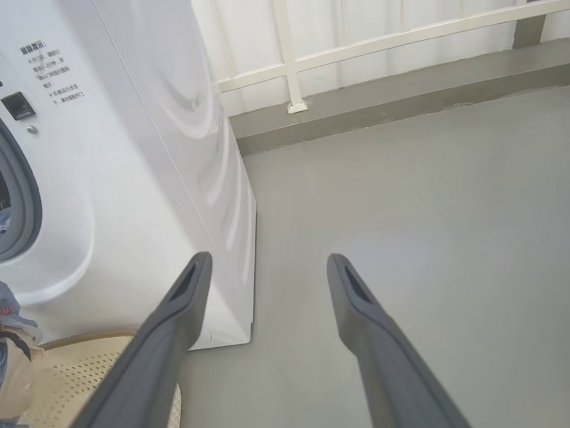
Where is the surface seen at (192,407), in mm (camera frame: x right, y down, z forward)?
(-136, 287, 413)

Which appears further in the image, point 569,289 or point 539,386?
point 569,289

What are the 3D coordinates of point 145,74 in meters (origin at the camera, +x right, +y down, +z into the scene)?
(-0.140, -0.141, 0.278)

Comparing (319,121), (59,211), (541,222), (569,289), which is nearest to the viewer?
(59,211)

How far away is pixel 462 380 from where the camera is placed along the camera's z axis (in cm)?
37.1

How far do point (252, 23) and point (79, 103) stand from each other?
801 millimetres

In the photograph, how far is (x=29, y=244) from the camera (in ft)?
1.08

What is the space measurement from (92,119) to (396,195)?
617mm

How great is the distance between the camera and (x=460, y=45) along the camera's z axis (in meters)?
1.00

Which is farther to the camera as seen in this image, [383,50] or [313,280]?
[383,50]

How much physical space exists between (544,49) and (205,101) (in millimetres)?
1135

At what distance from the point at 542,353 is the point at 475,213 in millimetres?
278

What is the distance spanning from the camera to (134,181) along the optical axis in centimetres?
26.2

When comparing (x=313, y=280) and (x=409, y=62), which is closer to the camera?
(x=313, y=280)

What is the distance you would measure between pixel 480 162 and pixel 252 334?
0.64 m

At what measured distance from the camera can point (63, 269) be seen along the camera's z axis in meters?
0.35

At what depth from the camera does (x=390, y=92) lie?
3.114 ft

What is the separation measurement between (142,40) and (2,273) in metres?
0.37

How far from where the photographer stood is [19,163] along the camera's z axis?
262 millimetres

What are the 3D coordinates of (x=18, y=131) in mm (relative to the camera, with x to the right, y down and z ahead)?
(-247, -77, 242)

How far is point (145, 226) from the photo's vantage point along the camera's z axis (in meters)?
0.29

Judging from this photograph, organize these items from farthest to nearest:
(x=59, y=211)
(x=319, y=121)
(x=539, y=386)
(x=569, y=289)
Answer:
(x=319, y=121) → (x=569, y=289) → (x=539, y=386) → (x=59, y=211)

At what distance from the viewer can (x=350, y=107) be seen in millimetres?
924
